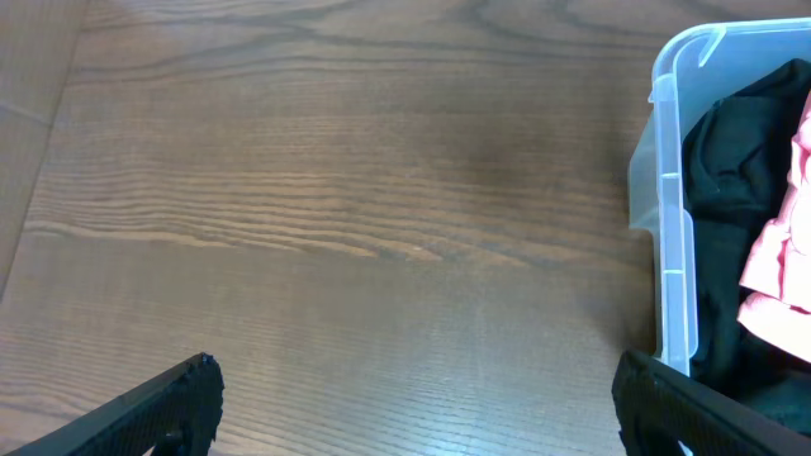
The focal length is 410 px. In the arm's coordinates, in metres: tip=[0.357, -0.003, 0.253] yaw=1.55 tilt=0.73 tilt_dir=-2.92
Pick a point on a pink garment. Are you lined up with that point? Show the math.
Pink garment: at (776, 310)
Going straight down, the gripper lands at: (473, 344)
Offset right in the picture ≈ 0.174 m
Offset up in the picture ≈ 0.023 m
Picture right, in the arm's axes = (cos(yaw), sin(yaw)) = (cos(1.55), sin(1.55)) = (0.021, 1.000)
Picture up, in the arm's axes = (-sin(yaw), cos(yaw)) = (-1.000, 0.021)
Move = offset right × picture right + offset up × picture up = 0.174 × (0.021, 1.000) + 0.023 × (-1.000, 0.021) = (-0.019, 0.174) m
Goal = tip + move = (0.357, -0.003) + (-0.019, 0.174) = (0.338, 0.171) m
Distance to move = √((-0.019)² + 0.174²) = 0.175 m
Lined up (within 0.02 m)? 0.175 ≥ 0.02, so no
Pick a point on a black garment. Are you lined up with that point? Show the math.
Black garment: at (736, 151)
Going straight down, the gripper lands at: (473, 344)
Offset right in the picture ≈ 0.170 m
Offset up in the picture ≈ 0.119 m
Picture right, in the arm's axes = (cos(yaw), sin(yaw)) = (cos(1.55), sin(1.55)) = (0.021, 1.000)
Picture up, in the arm's axes = (-sin(yaw), cos(yaw)) = (-1.000, 0.021)
Move = offset right × picture right + offset up × picture up = 0.170 × (0.021, 1.000) + 0.119 × (-1.000, 0.021) = (-0.115, 0.172) m
Goal = tip + move = (0.357, -0.003) + (-0.115, 0.172) = (0.242, 0.169) m
Distance to move = √((-0.115)² + 0.172²) = 0.207 m
Lined up (within 0.02 m)? 0.207 ≥ 0.02, so no
